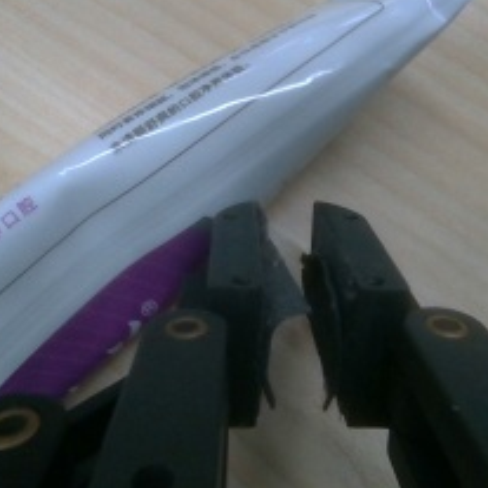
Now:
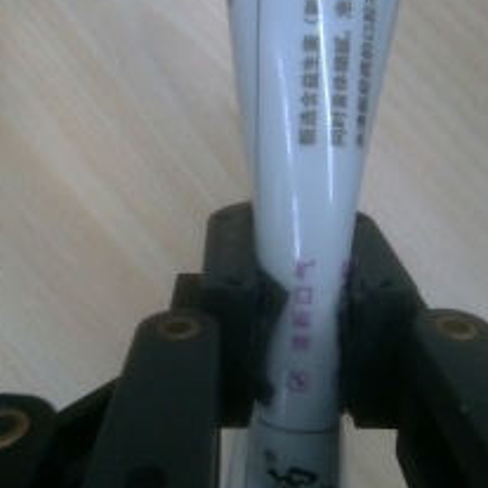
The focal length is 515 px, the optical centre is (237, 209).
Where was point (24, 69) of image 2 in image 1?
out of view
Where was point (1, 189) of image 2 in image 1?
out of view
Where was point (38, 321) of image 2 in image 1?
out of view
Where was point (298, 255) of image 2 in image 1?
moved
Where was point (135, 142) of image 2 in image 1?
out of view
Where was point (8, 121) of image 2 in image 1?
out of view
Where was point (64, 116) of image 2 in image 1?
out of view
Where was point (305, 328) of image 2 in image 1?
moved
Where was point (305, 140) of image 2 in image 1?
moved
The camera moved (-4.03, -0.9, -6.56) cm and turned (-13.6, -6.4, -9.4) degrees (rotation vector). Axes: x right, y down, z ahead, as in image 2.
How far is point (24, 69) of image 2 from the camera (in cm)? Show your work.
Same point in image 1: out of view, so can't triangulate
Estimated depth ≈ 19.0 cm
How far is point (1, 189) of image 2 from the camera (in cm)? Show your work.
Same point in image 1: out of view, so can't triangulate
Estimated depth ≈ 18.6 cm
